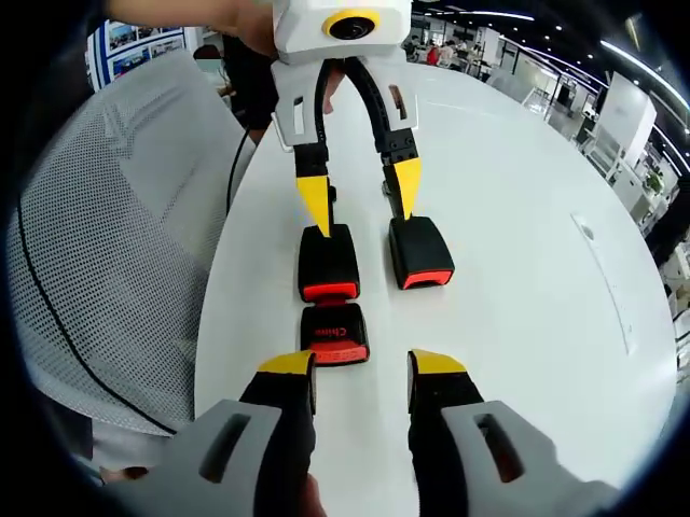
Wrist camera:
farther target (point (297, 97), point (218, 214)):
Point (218, 214)
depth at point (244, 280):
21.1 cm
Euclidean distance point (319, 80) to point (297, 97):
2.0 cm
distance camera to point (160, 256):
17.6 cm
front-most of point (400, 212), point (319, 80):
Point (319, 80)
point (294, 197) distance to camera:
28.0 cm
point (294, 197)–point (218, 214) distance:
11.1 cm
